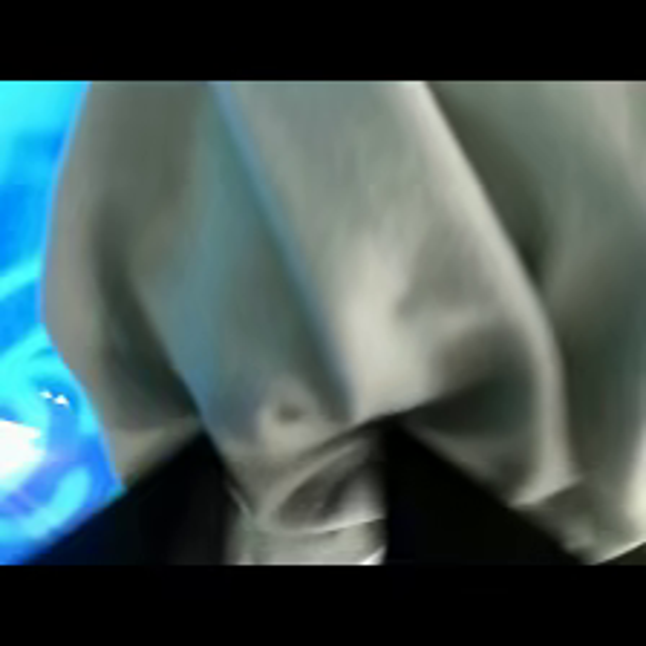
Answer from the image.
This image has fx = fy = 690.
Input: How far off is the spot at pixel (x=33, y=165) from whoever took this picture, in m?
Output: Around 0.157 metres.
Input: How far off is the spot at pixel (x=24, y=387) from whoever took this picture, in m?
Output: Around 0.181 metres.
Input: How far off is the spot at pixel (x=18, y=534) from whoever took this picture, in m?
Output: Around 0.199 metres.
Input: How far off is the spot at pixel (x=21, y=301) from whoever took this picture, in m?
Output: Around 0.170 metres.
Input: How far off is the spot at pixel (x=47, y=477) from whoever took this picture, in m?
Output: Around 0.200 metres.
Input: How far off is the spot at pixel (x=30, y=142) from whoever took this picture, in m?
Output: Around 0.154 metres.
